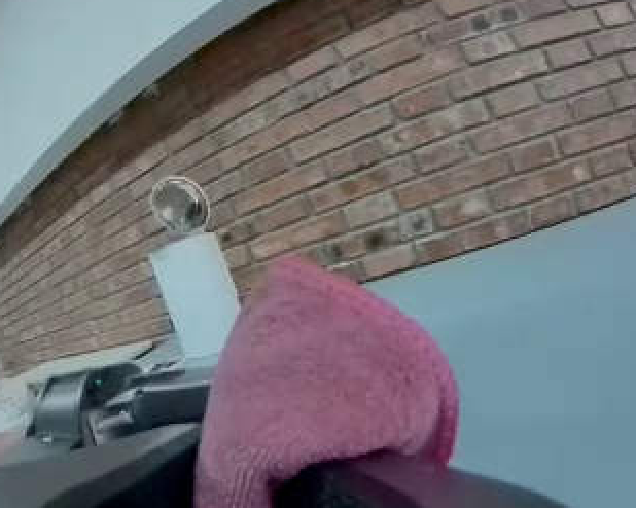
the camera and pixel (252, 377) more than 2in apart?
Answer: yes
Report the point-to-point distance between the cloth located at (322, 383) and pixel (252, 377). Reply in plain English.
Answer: Roughly 0.8in.
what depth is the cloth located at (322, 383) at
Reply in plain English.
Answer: The camera is 3.3in from the cloth located at (322, 383).
